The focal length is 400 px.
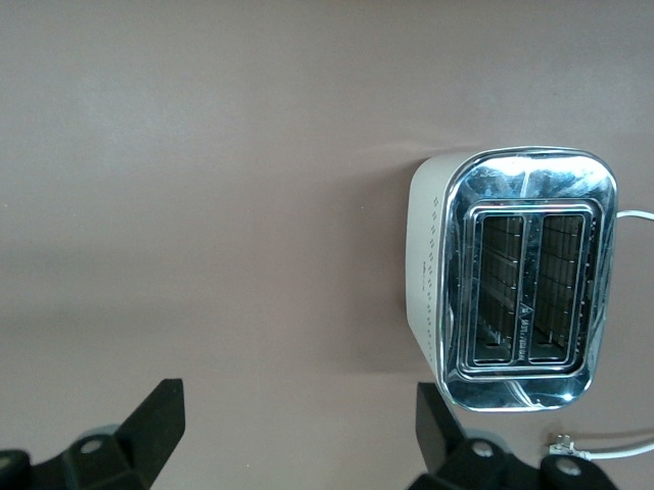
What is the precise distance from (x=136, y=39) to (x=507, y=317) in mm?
518

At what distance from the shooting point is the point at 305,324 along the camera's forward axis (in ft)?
1.785

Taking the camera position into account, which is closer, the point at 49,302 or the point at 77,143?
the point at 77,143

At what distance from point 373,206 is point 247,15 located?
0.274m

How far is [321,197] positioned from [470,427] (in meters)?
0.402

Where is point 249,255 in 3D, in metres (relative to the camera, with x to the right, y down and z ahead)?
(-0.105, 0.012, 0.523)

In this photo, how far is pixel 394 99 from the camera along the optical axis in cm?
48.5

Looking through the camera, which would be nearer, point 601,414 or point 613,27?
point 613,27

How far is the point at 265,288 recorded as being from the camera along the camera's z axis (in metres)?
0.533

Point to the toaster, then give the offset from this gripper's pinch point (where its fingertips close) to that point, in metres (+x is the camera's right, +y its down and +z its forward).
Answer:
(429, 277), offset (0.108, -0.030, 0.219)

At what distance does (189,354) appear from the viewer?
551 millimetres

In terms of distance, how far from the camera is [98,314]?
53.8 cm

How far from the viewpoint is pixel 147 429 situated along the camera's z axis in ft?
0.392

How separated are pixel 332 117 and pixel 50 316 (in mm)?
467

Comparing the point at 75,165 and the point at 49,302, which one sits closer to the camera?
the point at 75,165

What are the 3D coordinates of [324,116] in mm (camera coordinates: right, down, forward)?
(-6, -161, 489)

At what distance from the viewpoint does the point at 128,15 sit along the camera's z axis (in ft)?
1.520

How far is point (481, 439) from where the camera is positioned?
0.360ft
